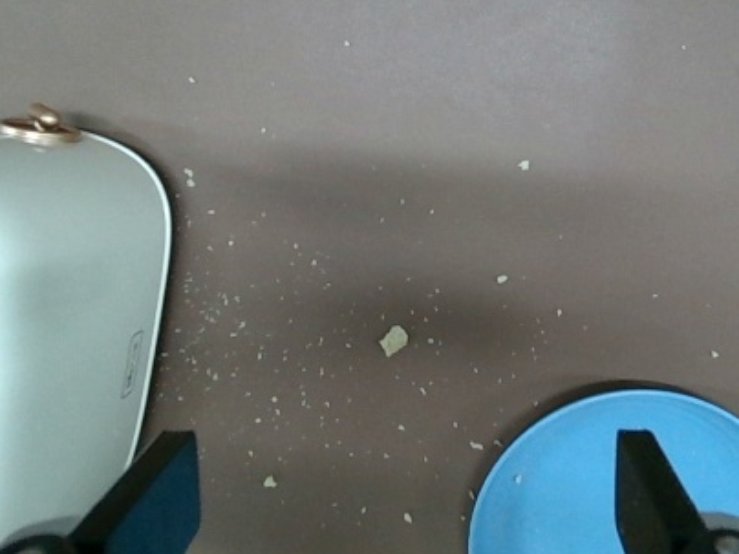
Question: Turned upside down, would this picture show the white appliance at (19, 233) on the gripper's right? Format: JSON
Answer: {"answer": "yes"}

Question: Would a gripper entering from the right border of the photo reach the white appliance at (19, 233) sooner than one entering from the left border? Format: JSON
Answer: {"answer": "no"}

